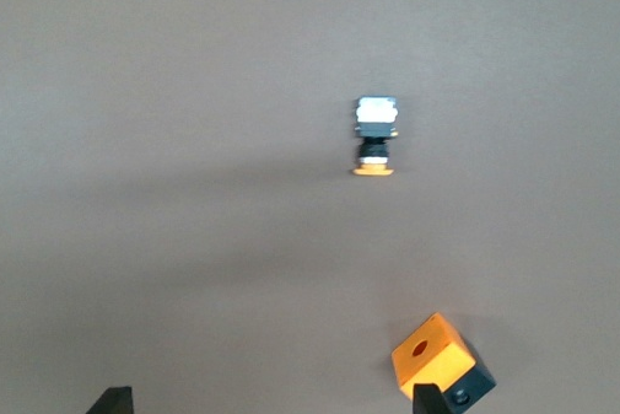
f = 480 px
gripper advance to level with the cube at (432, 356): 29 cm
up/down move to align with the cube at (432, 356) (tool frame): down 11 cm
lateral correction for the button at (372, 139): right
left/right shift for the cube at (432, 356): right 14 cm
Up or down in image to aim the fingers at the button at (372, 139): up
